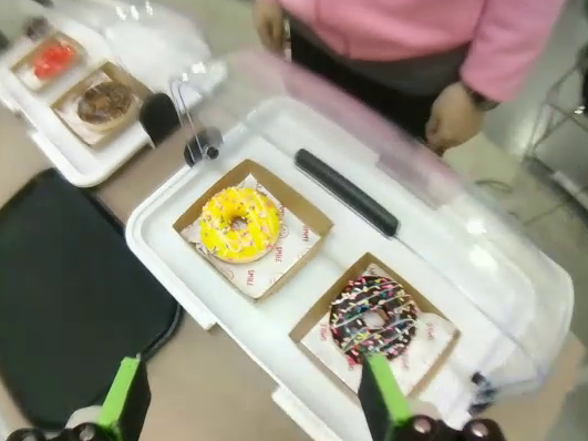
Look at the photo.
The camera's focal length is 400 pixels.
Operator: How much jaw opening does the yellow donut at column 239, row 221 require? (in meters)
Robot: 0.090
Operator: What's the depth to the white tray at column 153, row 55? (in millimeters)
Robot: 415
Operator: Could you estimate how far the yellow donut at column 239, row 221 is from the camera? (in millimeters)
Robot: 474
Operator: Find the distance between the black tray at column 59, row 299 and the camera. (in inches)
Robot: 19.1
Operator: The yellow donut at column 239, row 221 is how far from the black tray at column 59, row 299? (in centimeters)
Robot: 25.8
